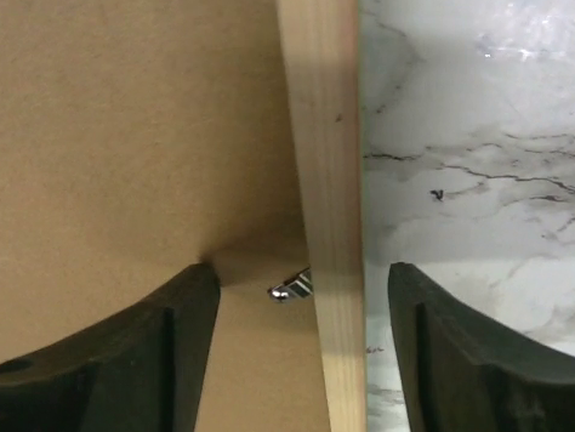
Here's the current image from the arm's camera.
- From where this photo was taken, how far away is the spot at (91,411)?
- 72 millimeters
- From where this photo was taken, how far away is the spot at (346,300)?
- 139 millimeters
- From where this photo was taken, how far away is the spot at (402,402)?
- 211 millimeters
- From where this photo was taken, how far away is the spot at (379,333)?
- 181 millimeters
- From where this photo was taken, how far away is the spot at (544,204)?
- 131 millimeters
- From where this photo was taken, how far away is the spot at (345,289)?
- 137 millimeters
